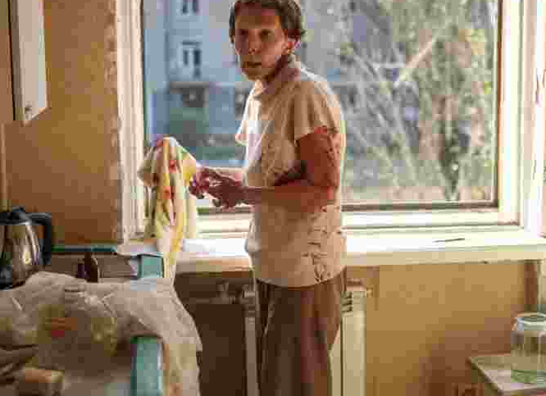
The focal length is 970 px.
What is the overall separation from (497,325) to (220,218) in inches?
38.2

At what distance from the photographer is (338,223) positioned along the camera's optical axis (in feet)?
8.27

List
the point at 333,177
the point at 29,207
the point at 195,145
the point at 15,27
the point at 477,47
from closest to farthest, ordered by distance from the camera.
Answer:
the point at 15,27 → the point at 333,177 → the point at 29,207 → the point at 477,47 → the point at 195,145

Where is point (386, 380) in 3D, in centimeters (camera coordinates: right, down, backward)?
(37, 59, -313)

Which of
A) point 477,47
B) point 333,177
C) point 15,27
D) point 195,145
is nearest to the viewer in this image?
point 15,27

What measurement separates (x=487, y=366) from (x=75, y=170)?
1.34 m

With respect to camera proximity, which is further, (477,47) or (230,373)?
(477,47)

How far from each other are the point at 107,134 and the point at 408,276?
1.03 meters

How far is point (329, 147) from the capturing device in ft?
7.84

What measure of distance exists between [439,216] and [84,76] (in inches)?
48.6

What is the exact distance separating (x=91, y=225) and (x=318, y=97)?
2.80 feet

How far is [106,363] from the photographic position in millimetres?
1860

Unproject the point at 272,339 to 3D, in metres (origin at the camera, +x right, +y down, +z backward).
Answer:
(0.00, 0.37, -2.54)

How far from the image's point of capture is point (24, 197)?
2841mm

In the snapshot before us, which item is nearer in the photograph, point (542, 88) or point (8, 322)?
point (8, 322)

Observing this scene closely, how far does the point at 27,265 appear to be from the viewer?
2.35m

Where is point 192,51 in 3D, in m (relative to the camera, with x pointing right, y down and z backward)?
(-0.96, -1.75, -11.68)

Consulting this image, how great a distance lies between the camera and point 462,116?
17.9 feet

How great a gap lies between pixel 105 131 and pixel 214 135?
7.31 m

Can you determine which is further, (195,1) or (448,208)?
(195,1)

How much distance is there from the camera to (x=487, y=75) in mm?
4678

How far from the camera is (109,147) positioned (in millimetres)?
2842

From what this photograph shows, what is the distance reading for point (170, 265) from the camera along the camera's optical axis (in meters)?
2.76
